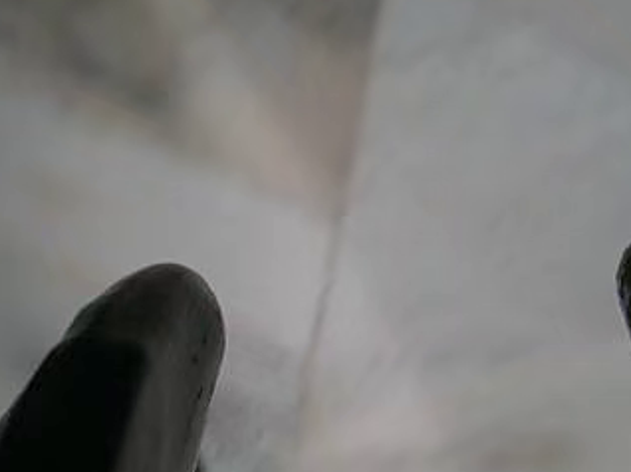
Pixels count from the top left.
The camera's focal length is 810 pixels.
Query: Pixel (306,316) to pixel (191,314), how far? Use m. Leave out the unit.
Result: 0.554
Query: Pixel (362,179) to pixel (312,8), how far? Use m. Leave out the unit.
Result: 0.146
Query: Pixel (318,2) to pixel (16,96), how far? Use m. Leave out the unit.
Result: 0.254
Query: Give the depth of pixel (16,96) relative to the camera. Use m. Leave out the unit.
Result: 0.646
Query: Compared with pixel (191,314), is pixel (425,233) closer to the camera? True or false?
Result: False
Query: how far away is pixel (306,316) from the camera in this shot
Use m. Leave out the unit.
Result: 0.645
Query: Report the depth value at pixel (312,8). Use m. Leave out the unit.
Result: 0.676
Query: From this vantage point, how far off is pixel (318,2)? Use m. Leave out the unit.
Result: 0.677
